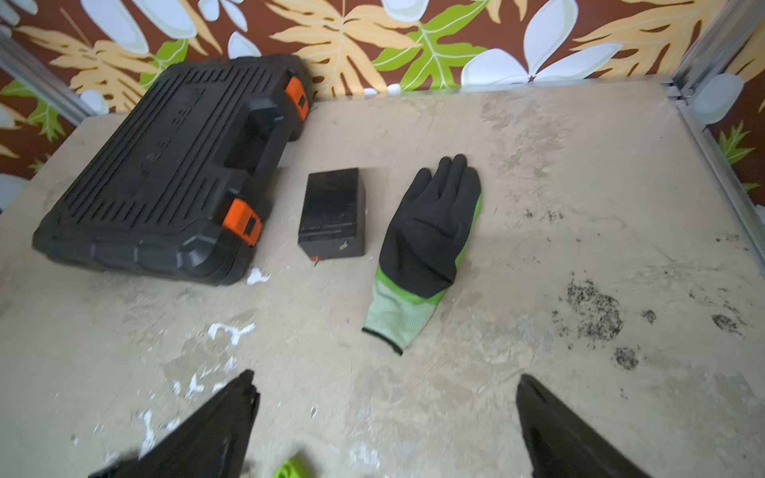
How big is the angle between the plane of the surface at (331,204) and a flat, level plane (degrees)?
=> about 2 degrees
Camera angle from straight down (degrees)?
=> about 30 degrees
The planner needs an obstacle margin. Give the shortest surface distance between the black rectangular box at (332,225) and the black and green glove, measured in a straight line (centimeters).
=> about 2.2 centimetres
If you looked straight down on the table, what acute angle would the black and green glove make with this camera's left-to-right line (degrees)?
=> about 64 degrees
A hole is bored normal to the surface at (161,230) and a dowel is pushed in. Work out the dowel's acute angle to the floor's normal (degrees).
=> about 1 degree
